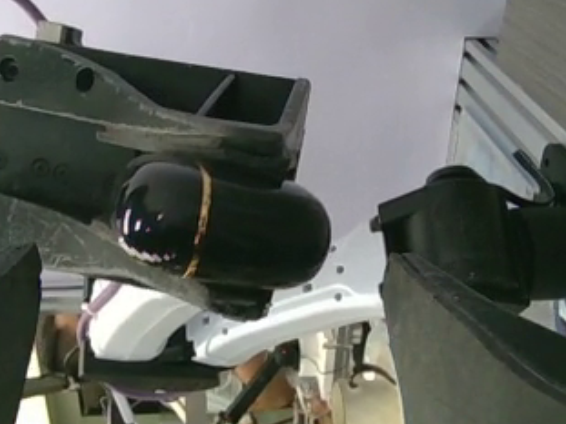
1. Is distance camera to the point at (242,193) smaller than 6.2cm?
No
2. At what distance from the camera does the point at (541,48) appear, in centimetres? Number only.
58.0
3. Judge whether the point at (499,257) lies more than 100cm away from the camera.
No
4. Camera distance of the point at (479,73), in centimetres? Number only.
70.5
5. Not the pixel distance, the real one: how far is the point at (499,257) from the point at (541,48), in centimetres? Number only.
22.6
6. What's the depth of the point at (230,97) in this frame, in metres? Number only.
0.216
